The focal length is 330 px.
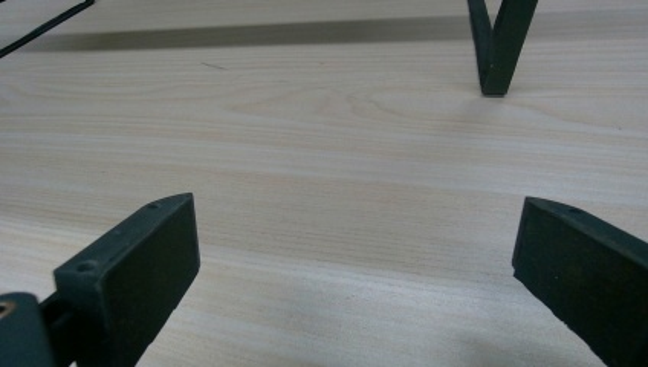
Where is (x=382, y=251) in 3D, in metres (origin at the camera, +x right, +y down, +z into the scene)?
(0.035, 0.039, 0.193)

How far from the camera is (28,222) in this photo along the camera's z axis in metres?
0.240

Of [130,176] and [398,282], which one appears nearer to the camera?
[398,282]

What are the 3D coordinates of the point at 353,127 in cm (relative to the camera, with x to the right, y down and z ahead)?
(2.5, -4.7, 27.3)

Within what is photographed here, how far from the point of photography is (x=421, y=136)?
10.09 inches

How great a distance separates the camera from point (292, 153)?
0.260 meters

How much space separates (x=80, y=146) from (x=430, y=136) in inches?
12.15

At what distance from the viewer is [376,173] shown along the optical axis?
0.236 m

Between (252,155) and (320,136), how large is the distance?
0.183 feet

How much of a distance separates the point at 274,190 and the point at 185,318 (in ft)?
0.322

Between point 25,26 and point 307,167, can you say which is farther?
point 25,26

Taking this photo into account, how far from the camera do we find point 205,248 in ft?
0.680

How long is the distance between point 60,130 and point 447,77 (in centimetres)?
37.6

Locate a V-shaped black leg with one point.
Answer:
(497, 46)

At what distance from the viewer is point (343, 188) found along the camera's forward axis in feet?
0.753

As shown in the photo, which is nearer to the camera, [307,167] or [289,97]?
[307,167]

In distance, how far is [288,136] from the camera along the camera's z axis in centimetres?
27.4

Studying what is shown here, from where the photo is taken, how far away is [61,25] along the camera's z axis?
0.543 meters
